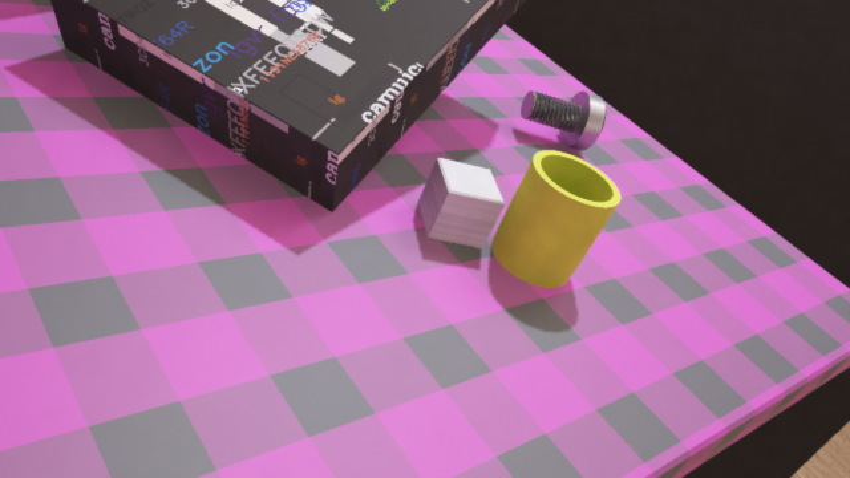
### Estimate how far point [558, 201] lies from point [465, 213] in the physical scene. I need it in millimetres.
44

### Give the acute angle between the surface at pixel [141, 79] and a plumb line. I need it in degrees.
23

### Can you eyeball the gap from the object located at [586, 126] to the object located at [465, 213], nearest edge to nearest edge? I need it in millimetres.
122

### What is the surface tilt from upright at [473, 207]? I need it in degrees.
0

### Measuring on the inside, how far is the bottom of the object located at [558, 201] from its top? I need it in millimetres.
43

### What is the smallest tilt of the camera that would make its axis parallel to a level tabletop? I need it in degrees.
33

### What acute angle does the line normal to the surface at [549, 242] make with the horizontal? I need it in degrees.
1

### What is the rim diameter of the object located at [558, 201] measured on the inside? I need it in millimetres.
37

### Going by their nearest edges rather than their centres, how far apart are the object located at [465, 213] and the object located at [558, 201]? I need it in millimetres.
5

